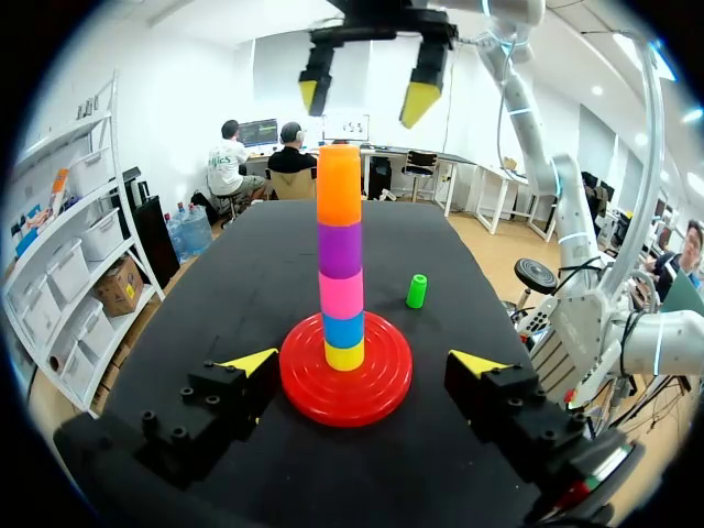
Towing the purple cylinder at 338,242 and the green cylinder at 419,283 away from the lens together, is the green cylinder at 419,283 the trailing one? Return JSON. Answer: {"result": "no"}
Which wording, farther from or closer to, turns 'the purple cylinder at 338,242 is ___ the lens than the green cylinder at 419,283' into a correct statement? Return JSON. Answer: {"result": "closer to"}
